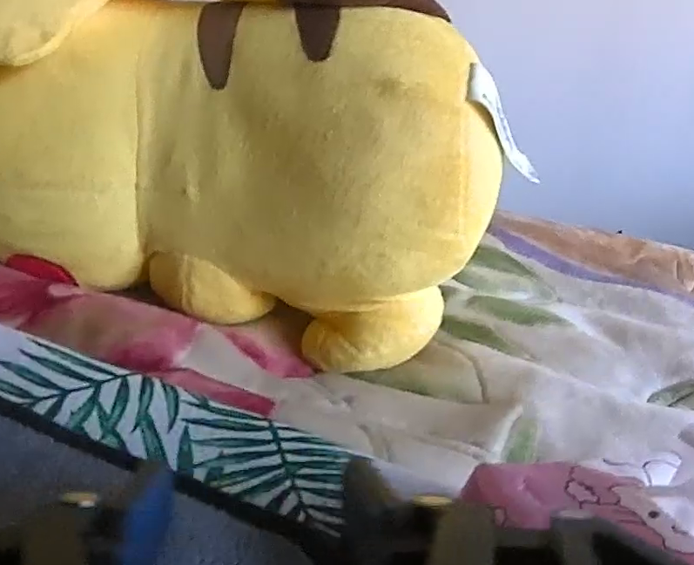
Measured from the camera, the closer of the spot at (296, 240) and the spot at (515, 494) is the spot at (515, 494).
Measured from the camera, the closer of the spot at (332, 472) and the spot at (50, 249) is the spot at (332, 472).
Measured from the camera, the closer of the spot at (637, 166) and the spot at (367, 288) is the spot at (367, 288).
The distance of the spot at (433, 343) from the spot at (50, 249) is about 22 centimeters.
The range from the camera to the spot at (433, 343) is 37 centimeters.
